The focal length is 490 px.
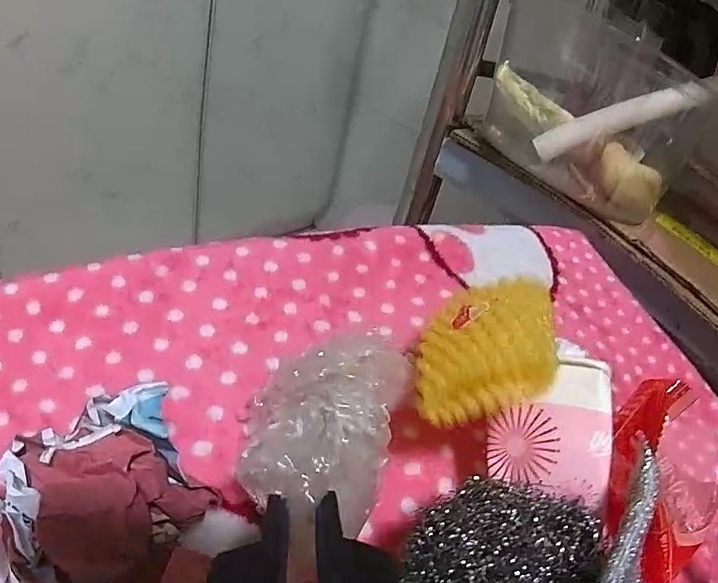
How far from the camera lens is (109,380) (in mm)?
181

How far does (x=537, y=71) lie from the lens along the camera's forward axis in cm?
42.9

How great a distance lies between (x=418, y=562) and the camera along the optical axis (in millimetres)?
113

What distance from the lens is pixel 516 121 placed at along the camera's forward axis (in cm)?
44.8

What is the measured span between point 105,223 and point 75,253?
73 millimetres

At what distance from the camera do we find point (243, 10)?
2.372ft

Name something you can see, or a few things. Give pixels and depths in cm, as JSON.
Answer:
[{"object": "round steel wool scourer", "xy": [499, 551], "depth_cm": 11.1}, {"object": "crumpled dark red paper wrapper", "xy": [104, 523], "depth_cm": 10.0}, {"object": "yellow ridged sponge", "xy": [487, 351], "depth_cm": 16.8}]

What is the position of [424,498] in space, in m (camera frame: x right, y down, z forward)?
(0.027, 0.079, 0.178)

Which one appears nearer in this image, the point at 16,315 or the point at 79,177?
the point at 16,315

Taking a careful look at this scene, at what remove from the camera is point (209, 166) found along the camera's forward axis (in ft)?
2.847

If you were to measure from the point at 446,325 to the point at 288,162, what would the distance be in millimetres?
899

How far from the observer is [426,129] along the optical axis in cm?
49.0

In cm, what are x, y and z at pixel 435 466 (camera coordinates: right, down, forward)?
(3.3, 7.1, 19.2)

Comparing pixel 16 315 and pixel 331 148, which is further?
pixel 331 148

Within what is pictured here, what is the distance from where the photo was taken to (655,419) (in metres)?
0.205

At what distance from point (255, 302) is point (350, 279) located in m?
0.056

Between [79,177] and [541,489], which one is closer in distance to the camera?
[541,489]

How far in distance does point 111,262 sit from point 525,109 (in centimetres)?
39.5
